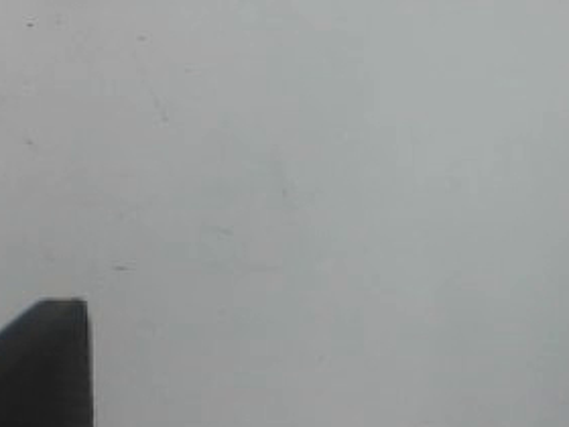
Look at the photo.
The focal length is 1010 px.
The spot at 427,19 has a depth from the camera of 502 mm.
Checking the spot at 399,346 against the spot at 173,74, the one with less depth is the spot at 399,346.
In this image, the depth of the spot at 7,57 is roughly 495 mm.
